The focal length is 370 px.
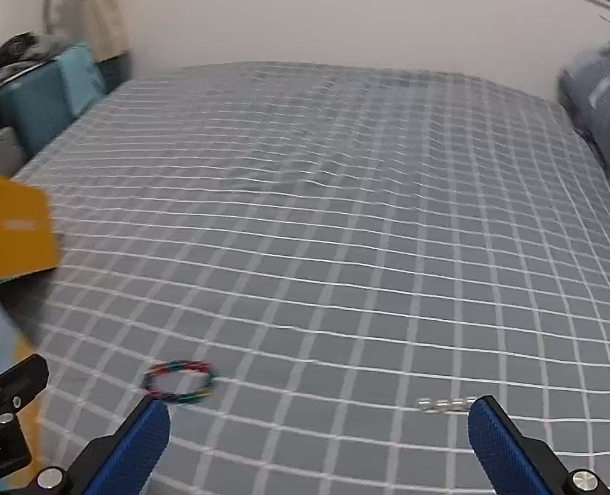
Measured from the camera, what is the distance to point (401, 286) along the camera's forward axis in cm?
41.3

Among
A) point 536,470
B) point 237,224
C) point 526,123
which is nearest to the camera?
point 536,470

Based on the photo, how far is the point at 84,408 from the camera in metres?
0.29

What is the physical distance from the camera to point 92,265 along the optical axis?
1.514 ft

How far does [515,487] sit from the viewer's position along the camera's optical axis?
68 millimetres

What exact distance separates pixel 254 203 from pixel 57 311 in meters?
0.32

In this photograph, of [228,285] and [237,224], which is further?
[237,224]

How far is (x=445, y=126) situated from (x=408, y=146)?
0.445 ft

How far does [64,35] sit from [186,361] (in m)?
1.23

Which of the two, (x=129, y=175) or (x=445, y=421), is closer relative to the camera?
(x=445, y=421)

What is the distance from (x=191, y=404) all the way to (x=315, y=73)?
36.35 inches

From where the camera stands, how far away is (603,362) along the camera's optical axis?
0.30 m

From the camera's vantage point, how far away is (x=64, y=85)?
2.962ft

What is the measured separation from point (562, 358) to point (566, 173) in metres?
0.51

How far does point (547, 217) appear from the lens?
0.53 m

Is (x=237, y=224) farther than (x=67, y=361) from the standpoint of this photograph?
Yes

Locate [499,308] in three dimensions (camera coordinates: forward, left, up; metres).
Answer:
(0.377, -0.221, -0.064)

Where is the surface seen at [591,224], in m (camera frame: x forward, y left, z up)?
(0.513, -0.501, 0.061)

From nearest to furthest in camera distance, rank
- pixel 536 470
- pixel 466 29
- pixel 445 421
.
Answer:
pixel 536 470
pixel 445 421
pixel 466 29

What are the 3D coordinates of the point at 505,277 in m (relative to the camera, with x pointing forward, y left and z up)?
(0.419, -0.251, -0.032)

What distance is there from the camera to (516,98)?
0.84 metres

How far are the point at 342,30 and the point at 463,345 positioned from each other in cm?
94.3

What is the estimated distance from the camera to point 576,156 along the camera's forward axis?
67.7 centimetres
